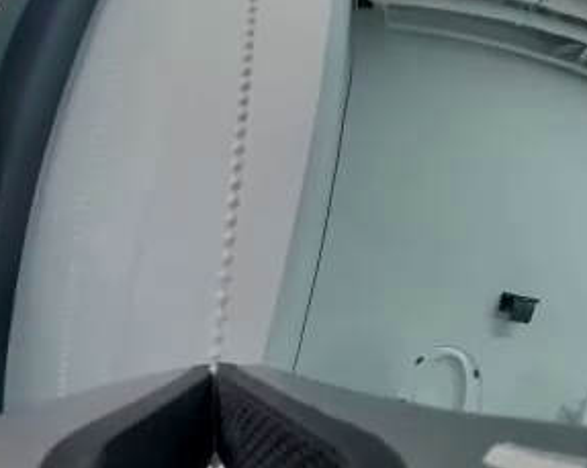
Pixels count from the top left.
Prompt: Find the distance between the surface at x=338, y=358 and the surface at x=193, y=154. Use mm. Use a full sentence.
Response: A straight line from the surface at x=338, y=358 to the surface at x=193, y=154 would be 1356 millimetres long.

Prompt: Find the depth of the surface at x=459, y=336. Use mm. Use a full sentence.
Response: The range from the camera to the surface at x=459, y=336 is 1360 millimetres.

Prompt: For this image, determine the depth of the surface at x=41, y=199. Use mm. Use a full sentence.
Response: Seen from the camera, the surface at x=41, y=199 lies at a depth of 206 millimetres.

